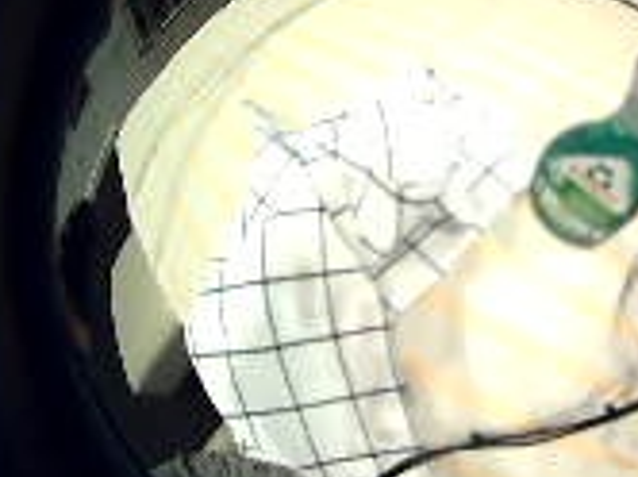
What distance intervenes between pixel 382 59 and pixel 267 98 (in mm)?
181

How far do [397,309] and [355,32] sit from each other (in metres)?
0.426

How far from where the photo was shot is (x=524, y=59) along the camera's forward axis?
292 mm

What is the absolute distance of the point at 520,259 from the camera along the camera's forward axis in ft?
0.755

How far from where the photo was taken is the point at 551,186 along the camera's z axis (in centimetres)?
17.0

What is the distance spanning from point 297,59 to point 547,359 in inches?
20.89

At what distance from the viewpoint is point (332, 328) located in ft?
0.975

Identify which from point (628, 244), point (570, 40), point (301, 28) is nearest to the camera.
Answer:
point (628, 244)

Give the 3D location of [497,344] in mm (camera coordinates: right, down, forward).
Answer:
(146, 101, 222)

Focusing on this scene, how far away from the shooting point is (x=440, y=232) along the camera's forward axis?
27.2 cm

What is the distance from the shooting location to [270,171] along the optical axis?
0.382m

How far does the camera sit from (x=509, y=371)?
212 mm

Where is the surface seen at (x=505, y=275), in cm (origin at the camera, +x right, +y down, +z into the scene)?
(16.6, 3.9, 23.4)

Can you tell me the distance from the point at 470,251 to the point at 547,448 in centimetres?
20.8

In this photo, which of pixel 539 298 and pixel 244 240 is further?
pixel 244 240

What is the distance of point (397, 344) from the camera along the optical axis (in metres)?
0.265

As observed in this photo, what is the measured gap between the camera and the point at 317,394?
288 millimetres

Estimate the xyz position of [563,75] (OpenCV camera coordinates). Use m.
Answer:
(0.302, -0.233, 0.259)

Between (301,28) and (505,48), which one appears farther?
(301,28)

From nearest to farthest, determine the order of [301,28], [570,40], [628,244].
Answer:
1. [628,244]
2. [570,40]
3. [301,28]

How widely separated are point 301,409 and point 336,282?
5.25 inches

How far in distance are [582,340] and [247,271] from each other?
35.3 cm

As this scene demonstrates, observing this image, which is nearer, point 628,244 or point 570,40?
point 628,244
